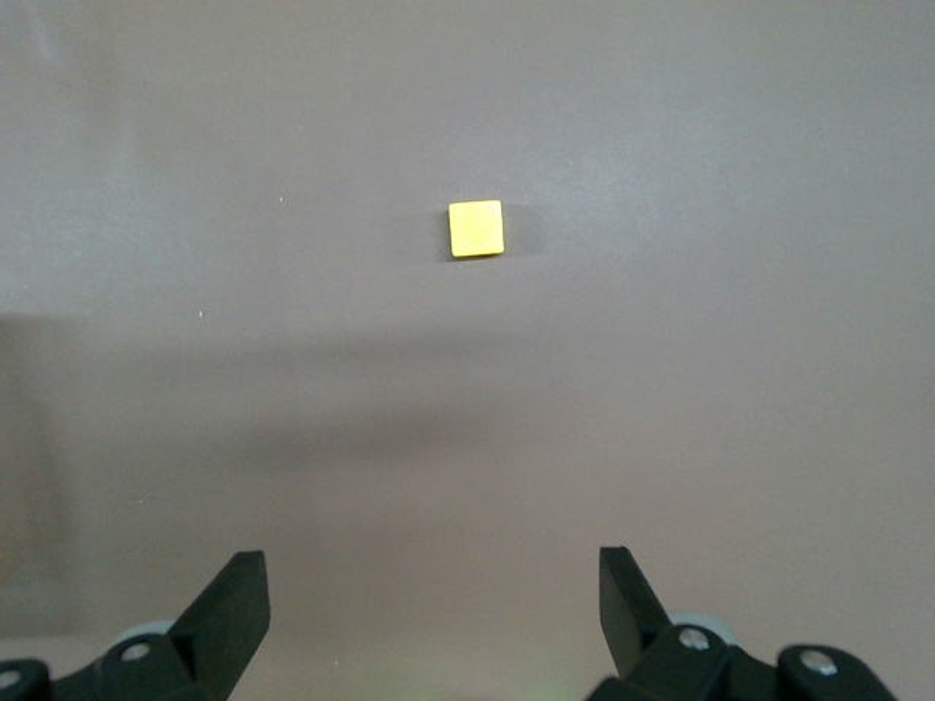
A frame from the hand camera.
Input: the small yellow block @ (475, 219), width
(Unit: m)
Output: 0.049 metres.
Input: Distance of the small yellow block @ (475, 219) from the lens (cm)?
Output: 54.6 centimetres.
